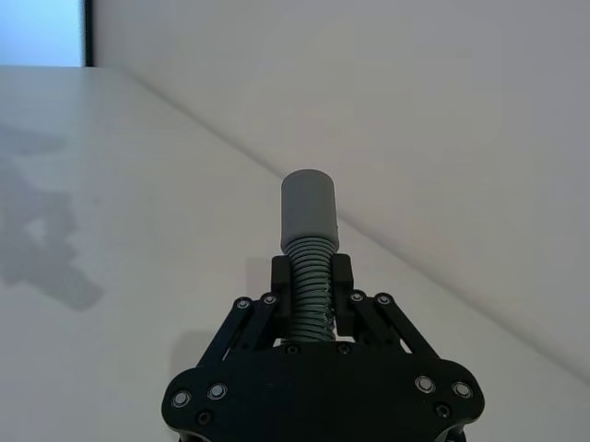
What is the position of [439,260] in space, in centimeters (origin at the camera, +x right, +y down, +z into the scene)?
(15.7, 4.4, 39.9)

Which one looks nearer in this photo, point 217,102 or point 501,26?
point 501,26

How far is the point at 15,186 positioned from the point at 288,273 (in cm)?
34.2

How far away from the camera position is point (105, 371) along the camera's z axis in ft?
0.787

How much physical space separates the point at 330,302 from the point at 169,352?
160 mm

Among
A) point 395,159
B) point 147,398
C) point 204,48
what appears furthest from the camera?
point 204,48

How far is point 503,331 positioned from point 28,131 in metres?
0.585

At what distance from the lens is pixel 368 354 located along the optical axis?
0.368 feet

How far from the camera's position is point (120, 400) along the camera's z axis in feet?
0.745

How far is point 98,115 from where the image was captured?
1.665ft

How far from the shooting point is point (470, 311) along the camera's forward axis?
0.371 metres

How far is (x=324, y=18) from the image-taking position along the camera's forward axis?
1.250 ft

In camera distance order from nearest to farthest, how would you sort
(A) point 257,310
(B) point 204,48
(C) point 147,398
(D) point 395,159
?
(A) point 257,310, (C) point 147,398, (D) point 395,159, (B) point 204,48

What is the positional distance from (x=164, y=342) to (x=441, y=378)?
22.0cm

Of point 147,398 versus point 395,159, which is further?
point 395,159

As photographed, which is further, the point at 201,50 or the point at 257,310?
the point at 201,50

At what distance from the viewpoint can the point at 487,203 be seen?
34.1cm

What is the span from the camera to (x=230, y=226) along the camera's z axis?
0.384 metres

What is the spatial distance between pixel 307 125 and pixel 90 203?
0.841 ft

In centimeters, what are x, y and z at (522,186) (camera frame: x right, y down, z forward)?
(19.9, -3.0, 31.7)

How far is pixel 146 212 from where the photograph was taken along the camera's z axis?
36.4 cm

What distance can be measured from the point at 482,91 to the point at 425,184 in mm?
102

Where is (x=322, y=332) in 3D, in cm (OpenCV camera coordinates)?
(1.0, 4.6, 14.9)
